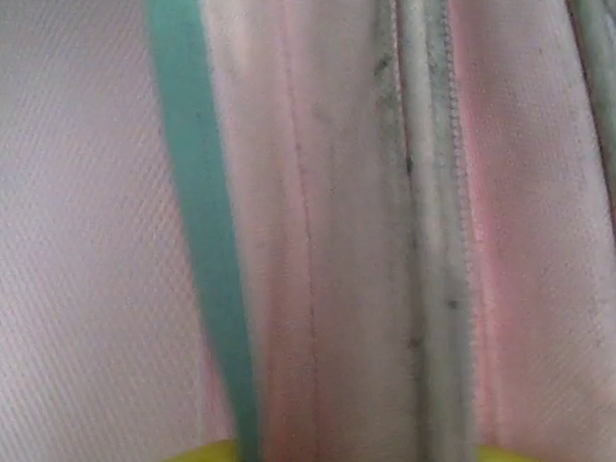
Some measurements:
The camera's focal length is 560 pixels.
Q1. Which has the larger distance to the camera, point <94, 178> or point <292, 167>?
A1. point <94, 178>

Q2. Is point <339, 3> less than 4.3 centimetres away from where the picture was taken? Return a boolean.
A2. false

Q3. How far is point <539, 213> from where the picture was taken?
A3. roughly 8.3 centimetres

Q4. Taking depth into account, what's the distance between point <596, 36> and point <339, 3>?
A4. roughly 3.9 centimetres

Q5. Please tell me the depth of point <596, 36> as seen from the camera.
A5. roughly 8.4 centimetres

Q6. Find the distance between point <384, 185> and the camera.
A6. roughly 7.8 centimetres

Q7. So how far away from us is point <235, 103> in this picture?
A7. roughly 8.6 centimetres

